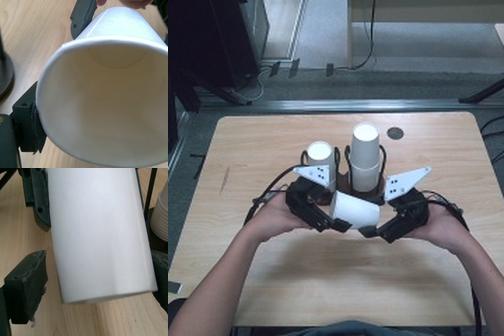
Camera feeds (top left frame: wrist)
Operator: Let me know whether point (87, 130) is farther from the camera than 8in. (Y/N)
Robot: N
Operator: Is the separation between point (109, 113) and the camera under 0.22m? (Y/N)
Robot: Y
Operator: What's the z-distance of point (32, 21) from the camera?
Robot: That's 281mm.
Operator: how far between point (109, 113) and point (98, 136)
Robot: It's about 15mm.
